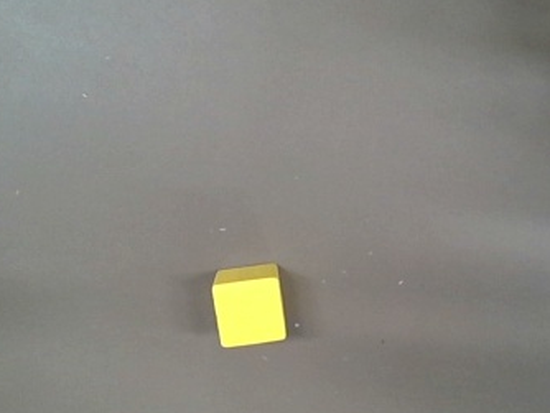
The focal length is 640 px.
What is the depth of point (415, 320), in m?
0.527
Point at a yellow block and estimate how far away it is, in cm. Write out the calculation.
Position in the image: (247, 293)
Edge pixels: (243, 266), (253, 343)
Span in pixels = sqrt((253 - 243)^2 + (343 - 266)^2) = 78 px
Actual span: about 6.0 cm
Depth = focal length * actual span / span in pixels = 640 * 6.0 / 78 = 49.2 cm
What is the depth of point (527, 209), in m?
0.512
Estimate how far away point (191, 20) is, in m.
0.484
